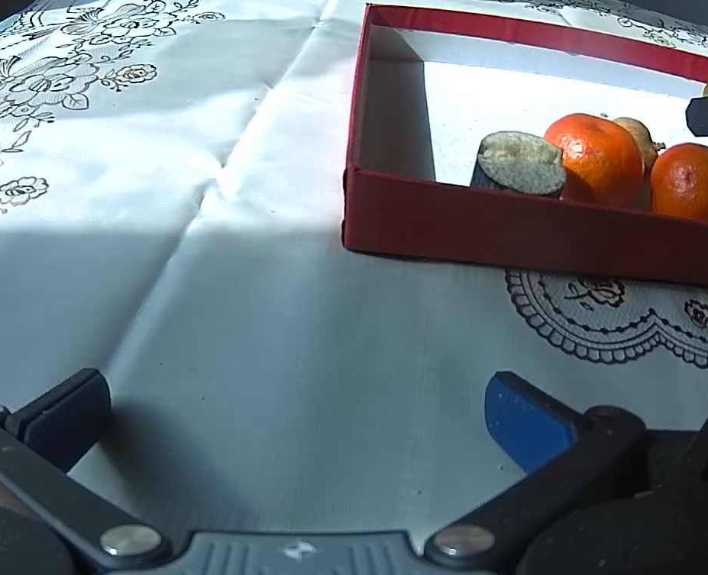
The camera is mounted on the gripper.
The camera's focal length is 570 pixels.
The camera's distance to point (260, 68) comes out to 31.6 centimeters.
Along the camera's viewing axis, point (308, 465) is 14.4 centimeters out.
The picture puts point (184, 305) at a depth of 18.0 centimeters.
